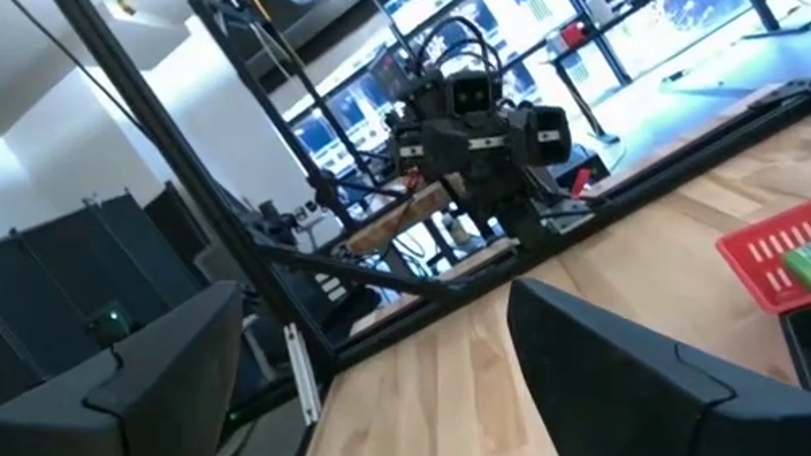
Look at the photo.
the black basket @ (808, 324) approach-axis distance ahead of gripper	16.1 centimeters
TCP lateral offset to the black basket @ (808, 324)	Right 25.6 centimeters
